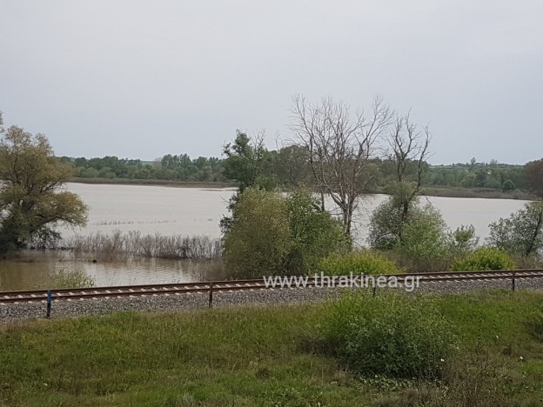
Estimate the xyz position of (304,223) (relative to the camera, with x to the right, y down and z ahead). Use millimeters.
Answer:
(1821, 1092, 29703)

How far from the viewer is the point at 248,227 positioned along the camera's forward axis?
28172 millimetres

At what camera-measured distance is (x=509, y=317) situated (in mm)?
16297

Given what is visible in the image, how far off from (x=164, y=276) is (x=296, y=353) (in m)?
23.3

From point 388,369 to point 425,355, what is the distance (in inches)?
33.9

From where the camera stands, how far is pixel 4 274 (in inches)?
1496

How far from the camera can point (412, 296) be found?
47.4ft

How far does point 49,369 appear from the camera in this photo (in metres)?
10.5

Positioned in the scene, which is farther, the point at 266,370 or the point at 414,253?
the point at 414,253

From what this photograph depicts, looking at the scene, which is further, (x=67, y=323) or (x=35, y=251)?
(x=35, y=251)

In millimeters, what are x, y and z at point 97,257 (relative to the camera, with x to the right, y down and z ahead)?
(-13931, 4364, 42719)

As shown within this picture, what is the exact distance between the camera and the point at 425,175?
1844 inches

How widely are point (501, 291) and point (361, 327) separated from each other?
9167mm

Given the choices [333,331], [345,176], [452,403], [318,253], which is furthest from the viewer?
[345,176]

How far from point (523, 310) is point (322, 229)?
13.9 m

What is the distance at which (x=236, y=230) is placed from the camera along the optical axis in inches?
1156

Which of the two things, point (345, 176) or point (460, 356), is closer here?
point (460, 356)

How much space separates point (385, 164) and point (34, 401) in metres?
40.5

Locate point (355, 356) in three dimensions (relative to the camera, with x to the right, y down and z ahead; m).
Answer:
(1.82, 3.32, 11.56)

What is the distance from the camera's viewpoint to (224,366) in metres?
11.5

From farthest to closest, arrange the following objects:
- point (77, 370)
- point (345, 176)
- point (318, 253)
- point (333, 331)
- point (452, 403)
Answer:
1. point (345, 176)
2. point (318, 253)
3. point (333, 331)
4. point (77, 370)
5. point (452, 403)

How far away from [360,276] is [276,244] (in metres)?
10.2

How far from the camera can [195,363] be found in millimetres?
11516
